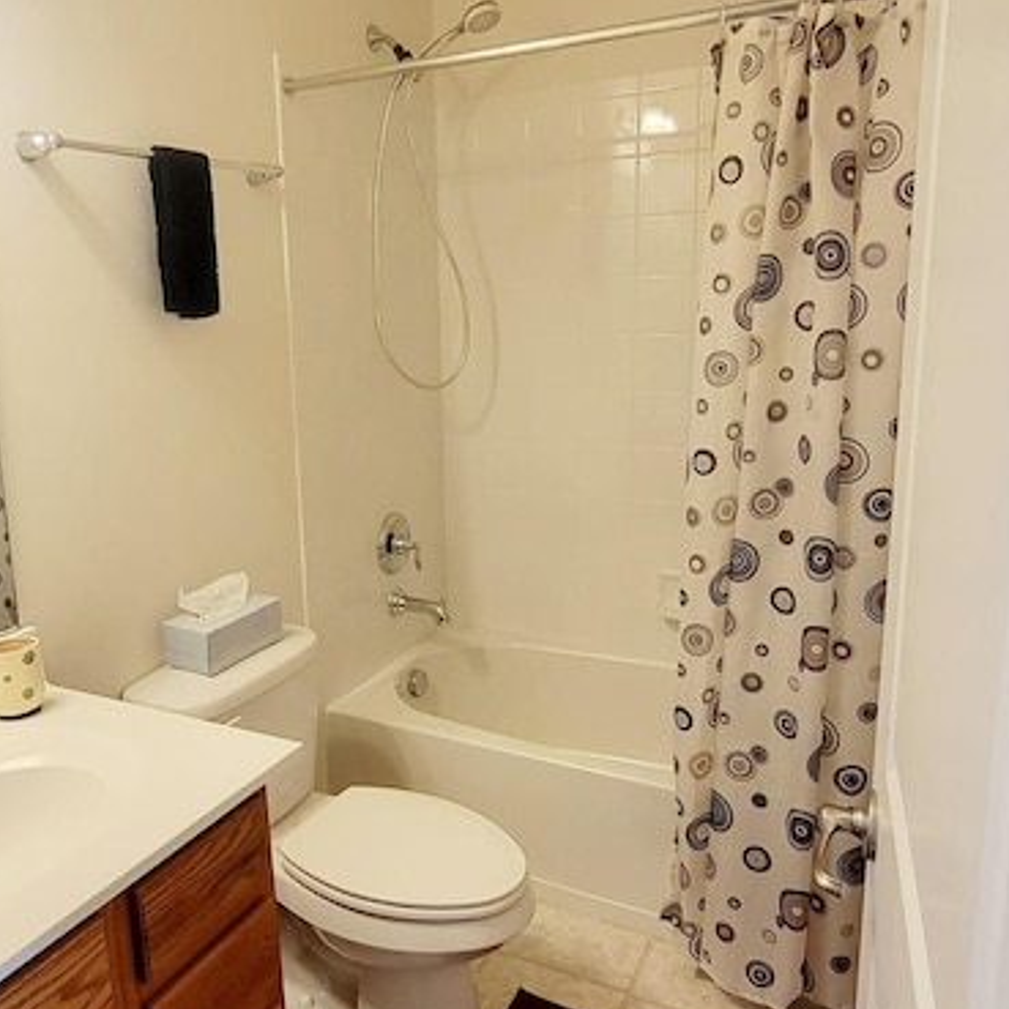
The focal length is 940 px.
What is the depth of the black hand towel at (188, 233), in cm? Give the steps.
Edge pixels: (177, 148), (194, 321)
Physical size ≈ 32.7 cm
Apparent size = √((194 - 177)² + (321 - 148)²) = 174 px
Distance from the camera = focal length × physical size / apparent size = 940 × 32.7 / 174 = 176.7 cm
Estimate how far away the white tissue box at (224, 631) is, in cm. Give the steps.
Edge pixels: (161, 650), (285, 624)
Physical size ≈ 24.8 cm
Apparent size = √((285 - 161)² + (650 - 624)²) = 127 px
Distance from the camera = focal length × physical size / apparent size = 940 × 24.8 / 127 = 183.6 cm
